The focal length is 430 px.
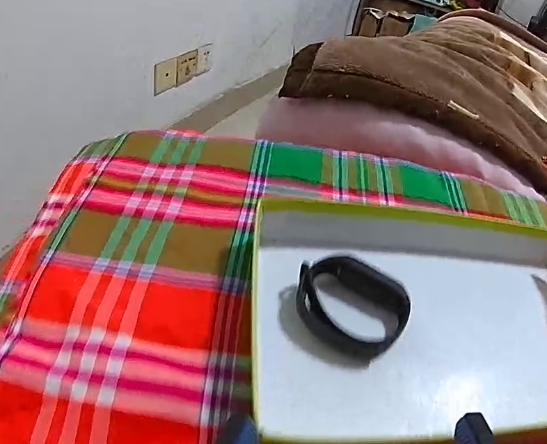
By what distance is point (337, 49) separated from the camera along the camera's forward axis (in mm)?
530

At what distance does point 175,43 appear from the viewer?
1.107 meters

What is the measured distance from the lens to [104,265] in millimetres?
249

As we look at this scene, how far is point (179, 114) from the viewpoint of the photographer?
126.5 centimetres

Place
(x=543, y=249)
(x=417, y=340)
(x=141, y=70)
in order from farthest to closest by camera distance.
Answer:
(x=141, y=70)
(x=543, y=249)
(x=417, y=340)

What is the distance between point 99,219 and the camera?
0.281 meters

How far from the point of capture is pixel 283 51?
5.519ft

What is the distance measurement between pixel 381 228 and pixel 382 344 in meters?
0.094

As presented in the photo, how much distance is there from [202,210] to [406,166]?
0.594ft

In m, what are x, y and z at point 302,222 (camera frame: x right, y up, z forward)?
(0.018, 0.000, 0.274)

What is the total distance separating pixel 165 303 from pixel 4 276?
0.119 m

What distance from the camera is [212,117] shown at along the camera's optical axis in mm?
1436

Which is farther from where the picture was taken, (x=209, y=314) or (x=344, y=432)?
(x=209, y=314)

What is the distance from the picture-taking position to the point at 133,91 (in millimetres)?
1045

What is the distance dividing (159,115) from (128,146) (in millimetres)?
892

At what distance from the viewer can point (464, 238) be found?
0.280 metres

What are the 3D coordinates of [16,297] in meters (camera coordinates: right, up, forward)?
(-0.159, -0.036, 0.225)

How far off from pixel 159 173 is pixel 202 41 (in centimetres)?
103.2

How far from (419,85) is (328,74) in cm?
11.1

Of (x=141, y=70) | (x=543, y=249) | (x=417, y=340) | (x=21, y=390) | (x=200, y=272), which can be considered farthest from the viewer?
(x=141, y=70)

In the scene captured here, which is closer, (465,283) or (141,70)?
(465,283)

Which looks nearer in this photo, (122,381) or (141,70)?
(122,381)

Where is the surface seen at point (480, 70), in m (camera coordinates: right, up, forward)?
(0.321, 0.266, 0.618)
